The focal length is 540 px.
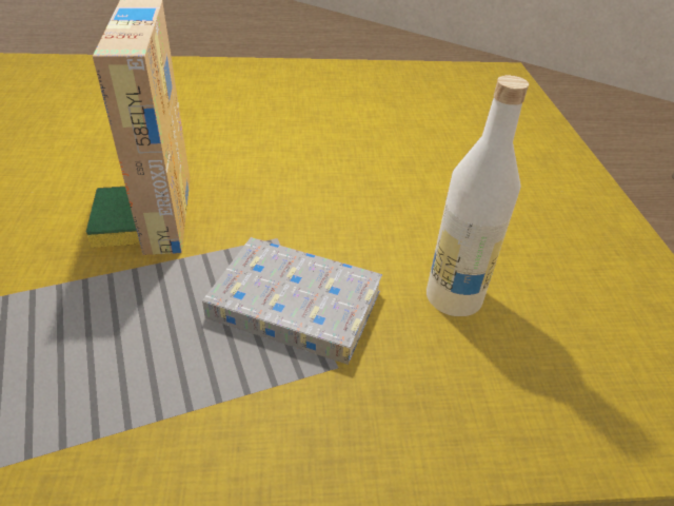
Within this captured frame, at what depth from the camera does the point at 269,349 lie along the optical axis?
0.650m

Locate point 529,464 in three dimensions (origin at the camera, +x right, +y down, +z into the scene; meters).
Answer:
(0.197, 0.216, 0.557)

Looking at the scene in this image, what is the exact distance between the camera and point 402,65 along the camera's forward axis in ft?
4.270

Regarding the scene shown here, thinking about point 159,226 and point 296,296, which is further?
point 159,226

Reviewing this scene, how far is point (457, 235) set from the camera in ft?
2.056

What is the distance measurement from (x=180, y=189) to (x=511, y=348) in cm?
50.5

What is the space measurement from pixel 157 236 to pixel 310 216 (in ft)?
0.758

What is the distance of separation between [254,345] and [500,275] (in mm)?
358

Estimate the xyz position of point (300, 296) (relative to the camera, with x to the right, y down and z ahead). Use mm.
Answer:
(-45, 54, 674)

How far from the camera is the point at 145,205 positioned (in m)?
0.707

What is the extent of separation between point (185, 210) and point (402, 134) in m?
0.452

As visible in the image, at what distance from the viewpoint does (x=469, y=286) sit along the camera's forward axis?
26.29 inches

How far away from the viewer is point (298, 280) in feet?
2.278

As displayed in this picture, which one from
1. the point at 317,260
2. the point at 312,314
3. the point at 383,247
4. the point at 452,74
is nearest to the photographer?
the point at 312,314

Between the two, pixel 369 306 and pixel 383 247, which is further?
pixel 383 247

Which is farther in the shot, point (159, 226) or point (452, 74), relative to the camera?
point (452, 74)

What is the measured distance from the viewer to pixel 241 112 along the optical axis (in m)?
1.089

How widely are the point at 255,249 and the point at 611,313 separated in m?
0.483

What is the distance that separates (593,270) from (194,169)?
653mm

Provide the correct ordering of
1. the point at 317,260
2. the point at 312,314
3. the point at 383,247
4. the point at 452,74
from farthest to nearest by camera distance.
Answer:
the point at 452,74
the point at 383,247
the point at 317,260
the point at 312,314

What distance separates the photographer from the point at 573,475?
550 millimetres

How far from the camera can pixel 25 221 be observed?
0.804 metres

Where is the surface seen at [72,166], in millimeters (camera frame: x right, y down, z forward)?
(-448, -147, 919)
